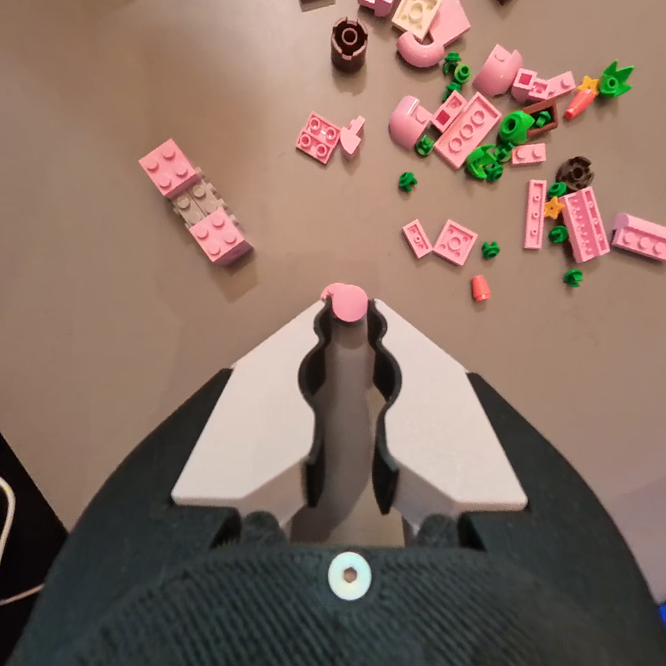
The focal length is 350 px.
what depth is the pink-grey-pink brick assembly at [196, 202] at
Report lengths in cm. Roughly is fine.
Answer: 15
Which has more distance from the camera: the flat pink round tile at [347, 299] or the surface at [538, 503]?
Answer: flat pink round tile at [347, 299]
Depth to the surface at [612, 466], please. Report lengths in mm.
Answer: 176
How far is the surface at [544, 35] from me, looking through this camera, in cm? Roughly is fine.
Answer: 16
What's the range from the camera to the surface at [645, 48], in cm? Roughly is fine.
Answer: 16
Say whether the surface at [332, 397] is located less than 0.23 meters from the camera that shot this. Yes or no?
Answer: yes
